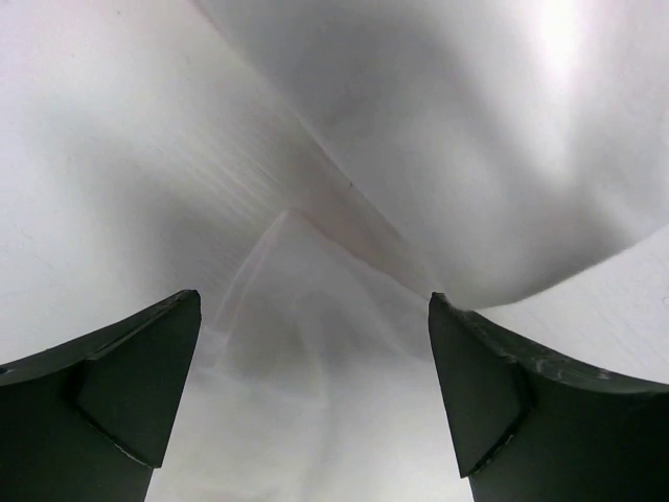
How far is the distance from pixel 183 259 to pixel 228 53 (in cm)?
8.3

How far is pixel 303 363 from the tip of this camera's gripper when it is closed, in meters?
0.05

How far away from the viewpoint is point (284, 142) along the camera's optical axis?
0.502 feet

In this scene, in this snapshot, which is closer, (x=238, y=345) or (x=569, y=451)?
(x=569, y=451)

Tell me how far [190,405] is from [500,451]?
0.16 m

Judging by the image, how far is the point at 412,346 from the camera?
0.583 feet

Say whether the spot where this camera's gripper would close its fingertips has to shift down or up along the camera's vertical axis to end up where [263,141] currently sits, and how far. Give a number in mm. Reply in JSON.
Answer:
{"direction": "up", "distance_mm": 59}

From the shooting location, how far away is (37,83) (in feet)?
0.50

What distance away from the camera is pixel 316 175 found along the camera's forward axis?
15.6cm

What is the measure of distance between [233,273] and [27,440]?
0.361ft

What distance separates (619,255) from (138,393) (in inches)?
6.77

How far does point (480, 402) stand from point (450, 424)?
0.03 meters

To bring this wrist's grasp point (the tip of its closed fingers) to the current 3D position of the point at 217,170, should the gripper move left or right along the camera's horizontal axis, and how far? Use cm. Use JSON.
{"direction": "left", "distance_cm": 3.7}

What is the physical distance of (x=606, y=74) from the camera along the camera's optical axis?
5.35 inches

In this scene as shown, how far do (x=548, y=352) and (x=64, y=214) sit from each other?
0.601 ft

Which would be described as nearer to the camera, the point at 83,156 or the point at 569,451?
the point at 569,451

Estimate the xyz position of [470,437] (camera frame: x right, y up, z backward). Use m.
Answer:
(0.037, -0.047, -0.105)

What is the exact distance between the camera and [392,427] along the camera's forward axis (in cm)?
19.4

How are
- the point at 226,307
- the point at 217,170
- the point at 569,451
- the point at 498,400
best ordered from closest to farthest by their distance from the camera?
1. the point at 569,451
2. the point at 498,400
3. the point at 217,170
4. the point at 226,307

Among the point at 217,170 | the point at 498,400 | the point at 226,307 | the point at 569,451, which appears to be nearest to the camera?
the point at 569,451

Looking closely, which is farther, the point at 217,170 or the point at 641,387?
the point at 217,170

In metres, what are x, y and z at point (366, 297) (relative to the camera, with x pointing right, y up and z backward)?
(0.017, -0.018, -0.172)

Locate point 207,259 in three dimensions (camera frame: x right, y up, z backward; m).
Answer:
(-0.050, -0.002, -0.173)

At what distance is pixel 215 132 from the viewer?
0.15 meters

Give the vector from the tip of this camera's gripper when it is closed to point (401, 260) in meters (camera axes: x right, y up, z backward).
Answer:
(0.036, 0.014, -0.015)

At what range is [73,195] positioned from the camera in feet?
0.55

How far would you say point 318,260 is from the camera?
168 millimetres
